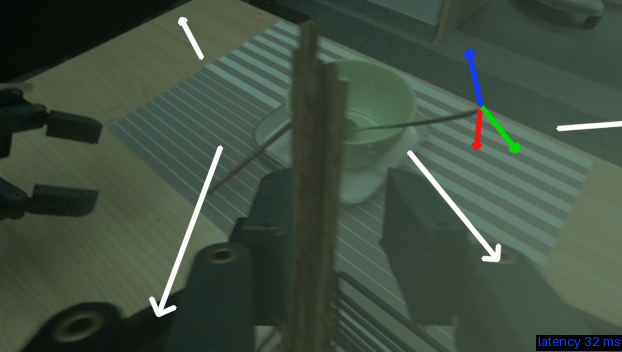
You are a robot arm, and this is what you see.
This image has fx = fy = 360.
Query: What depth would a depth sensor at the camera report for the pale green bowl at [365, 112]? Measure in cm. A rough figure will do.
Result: 39
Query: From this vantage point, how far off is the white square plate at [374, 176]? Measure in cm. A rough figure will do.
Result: 36
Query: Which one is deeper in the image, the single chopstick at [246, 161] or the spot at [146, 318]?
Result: single chopstick at [246, 161]
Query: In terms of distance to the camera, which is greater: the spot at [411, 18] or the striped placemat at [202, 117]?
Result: spot at [411, 18]
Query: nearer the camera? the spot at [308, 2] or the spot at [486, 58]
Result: spot at [486, 58]
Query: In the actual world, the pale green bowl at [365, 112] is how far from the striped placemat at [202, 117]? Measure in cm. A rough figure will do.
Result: 19
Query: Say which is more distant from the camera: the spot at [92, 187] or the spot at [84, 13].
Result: spot at [84, 13]
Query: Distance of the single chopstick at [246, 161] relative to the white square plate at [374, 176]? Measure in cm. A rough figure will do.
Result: 13
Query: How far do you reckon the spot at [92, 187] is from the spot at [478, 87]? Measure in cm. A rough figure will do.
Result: 134
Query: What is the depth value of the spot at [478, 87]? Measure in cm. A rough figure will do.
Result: 134
